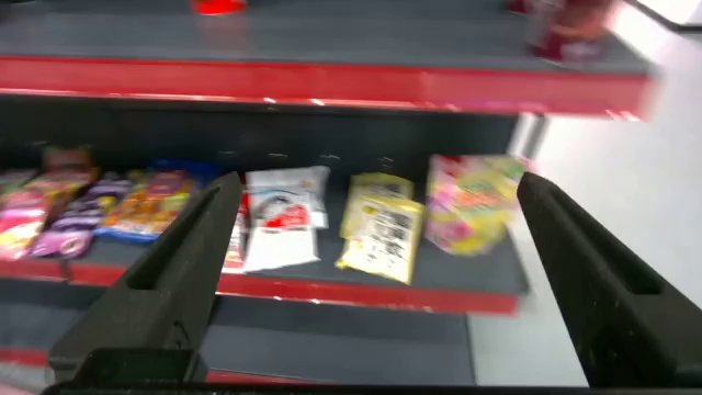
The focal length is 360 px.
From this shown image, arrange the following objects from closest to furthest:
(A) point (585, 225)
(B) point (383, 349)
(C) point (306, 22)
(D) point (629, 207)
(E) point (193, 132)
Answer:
(A) point (585, 225) → (C) point (306, 22) → (E) point (193, 132) → (B) point (383, 349) → (D) point (629, 207)

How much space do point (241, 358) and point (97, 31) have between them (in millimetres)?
828

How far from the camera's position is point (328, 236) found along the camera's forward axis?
2.424 ft

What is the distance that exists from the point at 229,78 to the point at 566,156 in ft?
5.821

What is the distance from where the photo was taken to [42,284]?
112.8cm

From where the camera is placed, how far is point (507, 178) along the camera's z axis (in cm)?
61.2

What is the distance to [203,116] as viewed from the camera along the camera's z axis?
795 mm

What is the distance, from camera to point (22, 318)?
1.059m

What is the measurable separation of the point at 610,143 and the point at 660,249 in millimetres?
623

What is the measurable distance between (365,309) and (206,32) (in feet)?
2.765

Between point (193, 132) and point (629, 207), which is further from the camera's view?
point (629, 207)

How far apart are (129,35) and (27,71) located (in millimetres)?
114

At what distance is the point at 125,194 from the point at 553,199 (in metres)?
0.885

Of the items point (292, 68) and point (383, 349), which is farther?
point (383, 349)

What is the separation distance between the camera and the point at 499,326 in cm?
115.1

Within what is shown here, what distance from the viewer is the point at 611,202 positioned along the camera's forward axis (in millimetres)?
1554

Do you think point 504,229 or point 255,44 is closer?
point 255,44

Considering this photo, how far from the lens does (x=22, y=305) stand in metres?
1.085

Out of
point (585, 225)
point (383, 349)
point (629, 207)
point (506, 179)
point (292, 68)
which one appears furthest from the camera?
point (629, 207)

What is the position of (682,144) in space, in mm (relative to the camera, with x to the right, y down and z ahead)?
(1635, -275, 1794)

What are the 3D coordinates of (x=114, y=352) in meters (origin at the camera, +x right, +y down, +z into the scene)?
(-0.042, 0.027, 0.064)

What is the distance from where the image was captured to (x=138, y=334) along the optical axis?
0.222 ft

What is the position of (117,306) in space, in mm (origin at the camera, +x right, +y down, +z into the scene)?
(-48, 22, 73)
